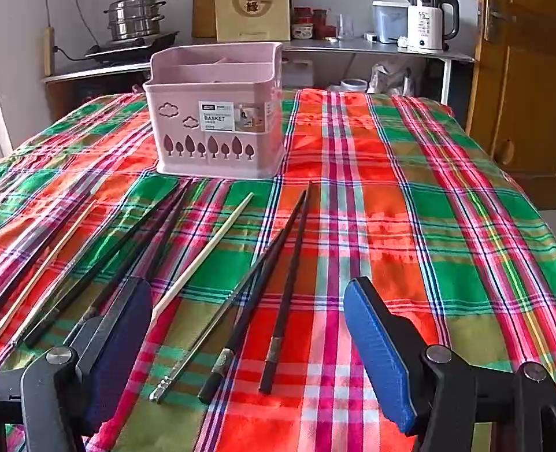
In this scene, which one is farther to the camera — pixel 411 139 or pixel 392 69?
pixel 392 69

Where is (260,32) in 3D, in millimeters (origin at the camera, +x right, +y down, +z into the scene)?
(-61, -798, 1322)

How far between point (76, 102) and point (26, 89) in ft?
1.011

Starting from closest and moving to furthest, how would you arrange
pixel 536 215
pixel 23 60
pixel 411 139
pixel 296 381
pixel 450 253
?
1. pixel 296 381
2. pixel 450 253
3. pixel 536 215
4. pixel 411 139
5. pixel 23 60

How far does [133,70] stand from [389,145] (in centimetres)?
117.3

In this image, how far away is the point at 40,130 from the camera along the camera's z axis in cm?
133.6

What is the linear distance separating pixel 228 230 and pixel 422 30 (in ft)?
3.937

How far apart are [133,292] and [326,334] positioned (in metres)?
0.153

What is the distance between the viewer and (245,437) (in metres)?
0.166

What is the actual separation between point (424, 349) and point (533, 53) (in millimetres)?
1614

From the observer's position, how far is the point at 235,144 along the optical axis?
37.7 cm

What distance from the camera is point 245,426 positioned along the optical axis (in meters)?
0.172

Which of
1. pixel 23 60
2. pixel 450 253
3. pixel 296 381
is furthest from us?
pixel 23 60

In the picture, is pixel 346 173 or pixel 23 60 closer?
pixel 346 173

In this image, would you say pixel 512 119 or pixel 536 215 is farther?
pixel 512 119

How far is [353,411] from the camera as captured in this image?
17.7cm

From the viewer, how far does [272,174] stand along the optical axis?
15.62 inches

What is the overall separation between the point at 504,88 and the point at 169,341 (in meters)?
1.527

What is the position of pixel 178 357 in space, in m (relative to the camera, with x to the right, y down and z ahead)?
(-0.061, 0.084, 0.209)

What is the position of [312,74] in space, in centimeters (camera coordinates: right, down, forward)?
(17.0, -68.8, 152.1)

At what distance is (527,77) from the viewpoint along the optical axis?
1138 mm

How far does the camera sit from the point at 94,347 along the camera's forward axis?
0.075m

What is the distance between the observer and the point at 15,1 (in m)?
0.962
